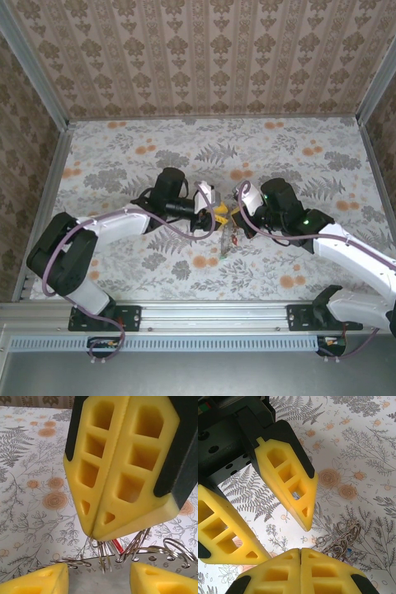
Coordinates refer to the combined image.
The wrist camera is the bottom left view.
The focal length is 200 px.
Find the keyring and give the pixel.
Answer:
(99, 588)

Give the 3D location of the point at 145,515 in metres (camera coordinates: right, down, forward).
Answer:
(0.017, 0.007, 0.071)

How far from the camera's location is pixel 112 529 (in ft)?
0.260

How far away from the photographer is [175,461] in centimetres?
6.4

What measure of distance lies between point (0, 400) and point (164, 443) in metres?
0.669

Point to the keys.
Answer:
(135, 543)

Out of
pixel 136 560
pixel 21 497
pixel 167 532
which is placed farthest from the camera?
pixel 21 497

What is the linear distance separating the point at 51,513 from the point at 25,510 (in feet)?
0.135

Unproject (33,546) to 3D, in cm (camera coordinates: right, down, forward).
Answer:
(-8.6, 6.8, 25.6)

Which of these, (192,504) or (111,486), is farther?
(192,504)

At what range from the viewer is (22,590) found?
0.233 ft

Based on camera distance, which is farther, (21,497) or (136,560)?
(21,497)

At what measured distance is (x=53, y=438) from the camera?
443 mm

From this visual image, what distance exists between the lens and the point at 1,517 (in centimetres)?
28.4

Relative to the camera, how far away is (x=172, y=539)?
0.264 m

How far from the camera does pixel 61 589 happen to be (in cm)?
7.8

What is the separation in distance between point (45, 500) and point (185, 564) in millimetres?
239

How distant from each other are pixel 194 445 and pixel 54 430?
44.8 centimetres

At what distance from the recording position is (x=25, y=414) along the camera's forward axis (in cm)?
51.9
